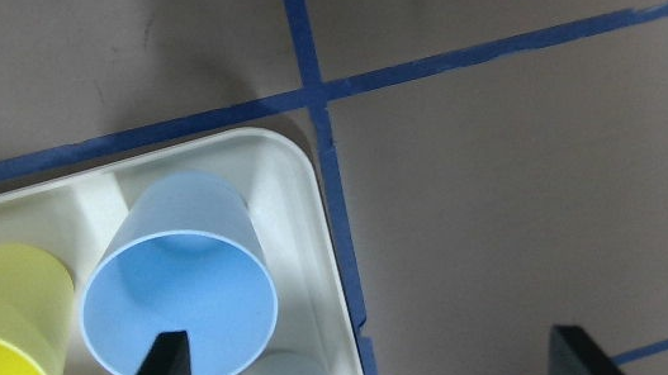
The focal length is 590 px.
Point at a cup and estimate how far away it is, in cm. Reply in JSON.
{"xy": [183, 267], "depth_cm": 30.1}
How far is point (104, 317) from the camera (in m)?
0.24
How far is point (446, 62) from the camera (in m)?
0.30
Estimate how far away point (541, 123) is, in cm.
32.7
